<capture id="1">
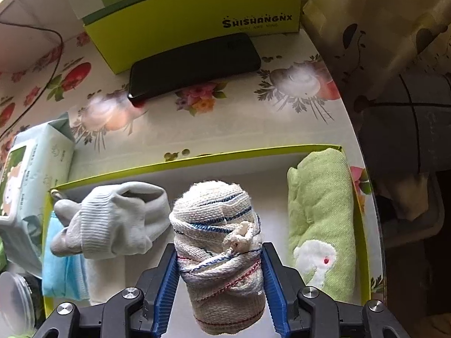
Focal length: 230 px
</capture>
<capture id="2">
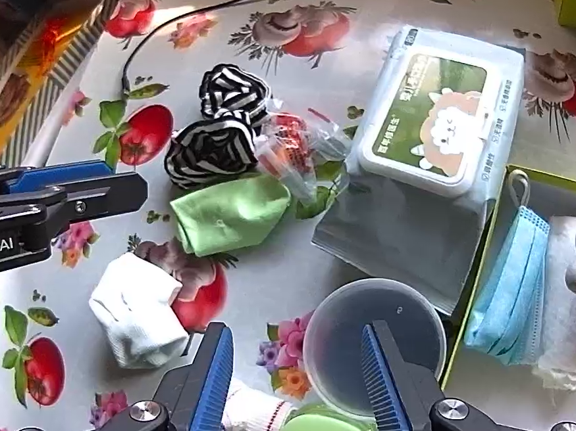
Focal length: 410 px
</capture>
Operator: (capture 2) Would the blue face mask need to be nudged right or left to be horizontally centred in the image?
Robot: left
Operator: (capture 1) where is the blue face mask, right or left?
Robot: left
